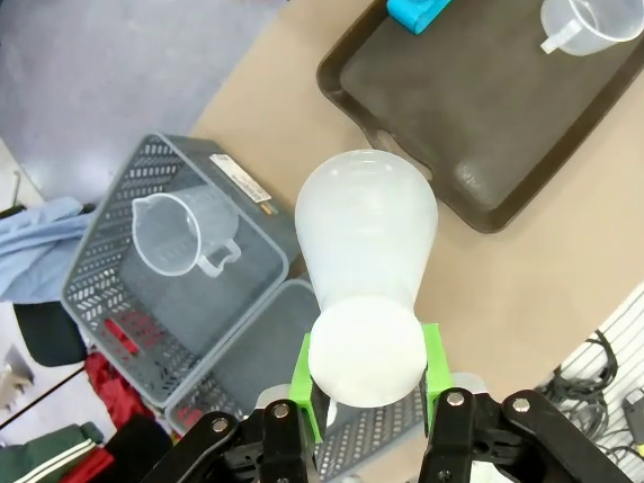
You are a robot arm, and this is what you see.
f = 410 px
Give me the depth of the surface at (110, 231). Round it.
Answer: approx. 50 centimeters
Can you tell if the surface at (45, 127) is closer to the camera than the surface at (190, 293)? (Y/N)
Answer: N
Give the depth of the surface at (21, 145) relative to the camera. Round it.
Answer: approx. 175 centimeters
The surface at (587, 55) is how far from the camera? Round it.
Answer: approx. 39 centimeters
What distance is the surface at (573, 142) from the camera at? Round it.
Answer: approx. 40 centimeters
Tell me the distance from the viewpoint to the surface at (238, 295). Round it.
Answer: approx. 57 centimeters
